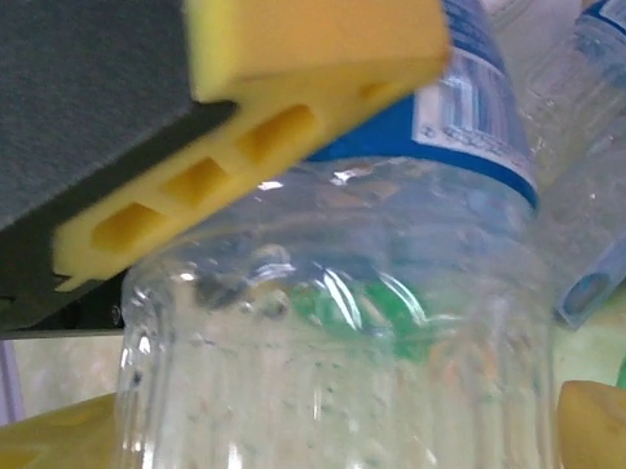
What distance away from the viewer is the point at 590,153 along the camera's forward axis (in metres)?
0.25

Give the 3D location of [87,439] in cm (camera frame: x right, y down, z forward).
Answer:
(-3.3, 3.0, 7.7)

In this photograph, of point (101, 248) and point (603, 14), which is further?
point (603, 14)

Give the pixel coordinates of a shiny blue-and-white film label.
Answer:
(472,111)

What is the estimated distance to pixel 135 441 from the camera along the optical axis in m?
0.07

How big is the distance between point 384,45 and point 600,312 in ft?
0.80

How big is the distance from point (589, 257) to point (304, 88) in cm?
21.9

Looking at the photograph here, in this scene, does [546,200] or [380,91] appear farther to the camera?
[546,200]

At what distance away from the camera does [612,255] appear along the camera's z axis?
228 millimetres

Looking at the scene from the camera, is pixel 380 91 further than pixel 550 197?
No

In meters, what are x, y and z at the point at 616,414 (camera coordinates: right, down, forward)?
(0.045, 0.027, 0.073)

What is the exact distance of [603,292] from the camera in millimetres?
240

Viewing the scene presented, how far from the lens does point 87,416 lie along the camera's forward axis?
0.08 m

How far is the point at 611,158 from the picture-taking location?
23.6 centimetres

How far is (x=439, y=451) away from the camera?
7.2 centimetres

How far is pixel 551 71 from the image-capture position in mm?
268

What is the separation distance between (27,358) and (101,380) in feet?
0.42
